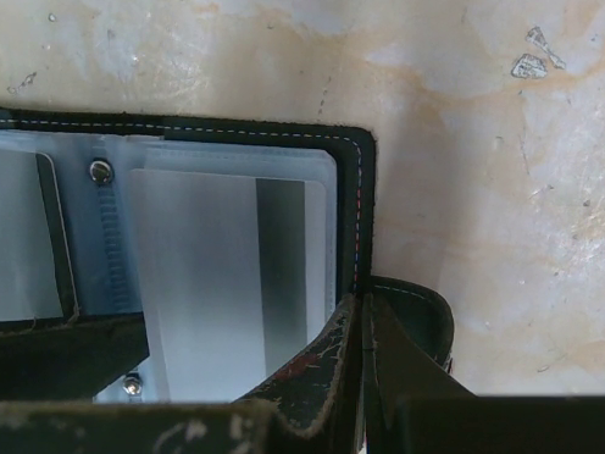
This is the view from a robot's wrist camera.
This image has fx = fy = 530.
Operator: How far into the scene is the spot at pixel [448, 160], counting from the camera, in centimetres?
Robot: Approximately 13.2 cm
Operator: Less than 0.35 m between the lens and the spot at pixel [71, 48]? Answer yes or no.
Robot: Yes
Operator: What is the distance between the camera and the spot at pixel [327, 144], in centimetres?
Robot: Approximately 13.5 cm
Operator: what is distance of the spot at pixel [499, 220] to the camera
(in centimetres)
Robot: Approximately 13.3 cm
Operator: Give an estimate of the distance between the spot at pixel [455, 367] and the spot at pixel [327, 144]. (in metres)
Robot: Approximately 0.075 m
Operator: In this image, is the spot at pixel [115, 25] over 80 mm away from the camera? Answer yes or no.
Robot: Yes
